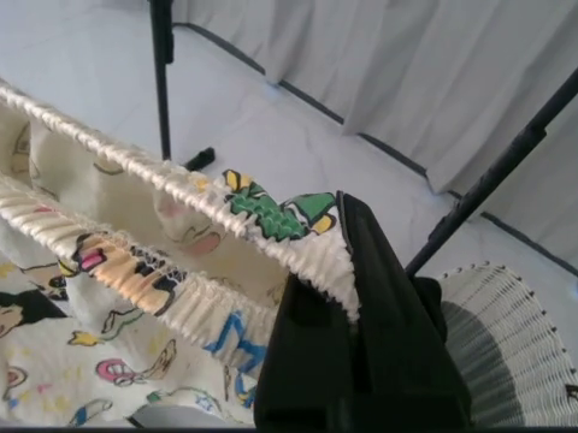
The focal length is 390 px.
From the viewpoint of this photo, the spot at pixel [561, 144] is 3.6 feet away.
From the viewpoint of this photo, the spot at pixel [217, 53] is 5.5 feet away.
The estimated depth of the spot at pixel [530, 230] from the camera is 4.5 feet.
Looking through the camera, the spot at pixel [501, 138] is about 4.0 feet away.
